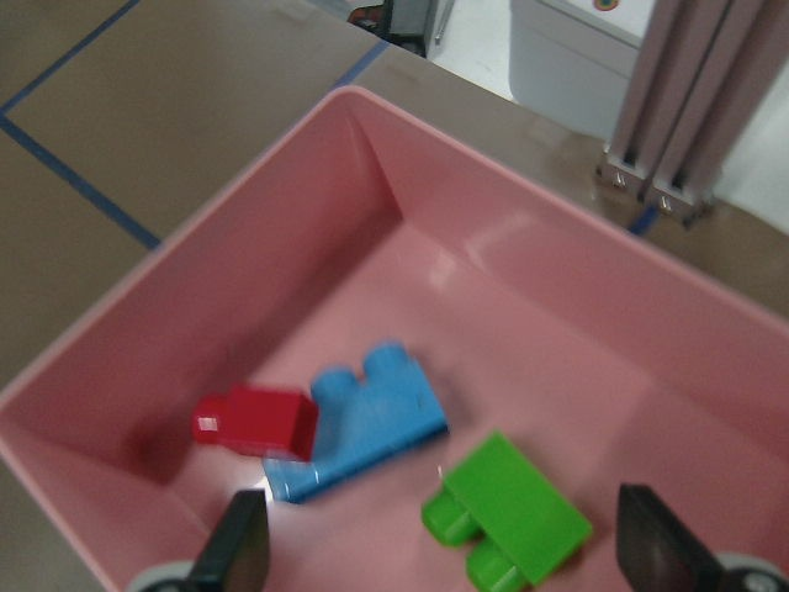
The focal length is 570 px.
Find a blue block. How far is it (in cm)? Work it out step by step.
Pixel: (374, 418)
Endpoints: (319, 374), (365, 468)
Apparent size = sqrt((365 - 319)^2 + (468 - 374)^2) = 105 px
True size: about 5.6 cm
Depth = focal length * true size / apparent size = 570 * 5.6 / 105 = 30.4 cm
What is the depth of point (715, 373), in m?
0.265
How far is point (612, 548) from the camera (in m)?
0.285
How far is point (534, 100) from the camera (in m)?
0.472
